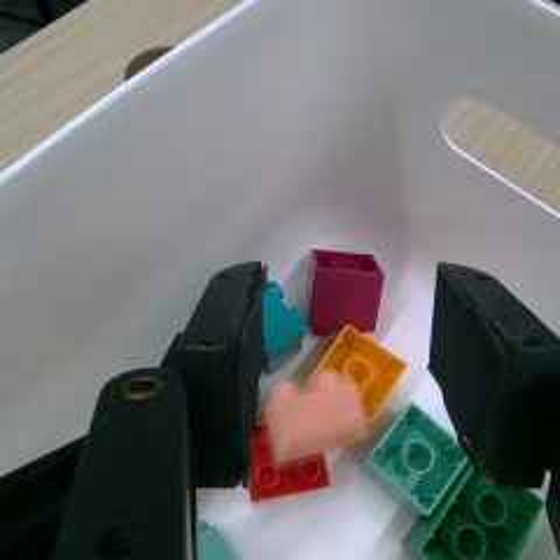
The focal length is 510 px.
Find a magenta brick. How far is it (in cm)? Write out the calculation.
Position in the image: (346, 288)
Edge pixels: (310, 291), (382, 297)
Size in pixels = sqrt((382 - 310)^2 + (297 - 291)^2) = 72 px
Real size: about 3.2 cm
Depth = focal length * real size / size in pixels = 510 * 3.2 / 72 = 22.7 cm
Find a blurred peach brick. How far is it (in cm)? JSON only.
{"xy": [313, 423], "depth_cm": 16.2}
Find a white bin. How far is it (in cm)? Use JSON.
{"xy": [106, 220], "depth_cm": 13.7}
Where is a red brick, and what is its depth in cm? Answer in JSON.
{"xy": [285, 456], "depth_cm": 16.2}
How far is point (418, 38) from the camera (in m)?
0.16
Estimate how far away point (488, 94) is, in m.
0.17
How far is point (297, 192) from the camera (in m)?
0.22
